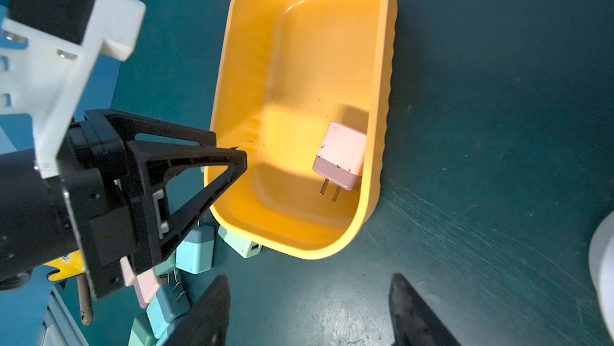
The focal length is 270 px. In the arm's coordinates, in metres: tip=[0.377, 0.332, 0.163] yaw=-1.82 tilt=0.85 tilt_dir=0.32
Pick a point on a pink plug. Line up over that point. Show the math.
Pink plug: at (340, 154)
Spot straight below the gripper: (408, 248)
Gap right in the picture: about -0.042 m
Gap up in the picture: about 0.070 m
Picture right, in the arm's axes = (cos(yaw), sin(yaw)) = (cos(-1.82), sin(-1.82)) = (-0.247, -0.969)
Picture up, in the arm's axes = (-sin(yaw), cos(yaw)) = (0.969, -0.247)
Move = gap right * picture right + gap up * picture up = -0.042 * (-0.247, -0.969) + 0.070 * (0.969, -0.247) = (0.078, 0.023) m
Target = tip + move = (0.377, 0.332) + (0.078, 0.023) = (0.455, 0.355) m
Distance to move = sqrt(0.078^2 + 0.023^2) = 0.081 m
Lined up already (within 0.02 m)? 0.081 >= 0.02, so no
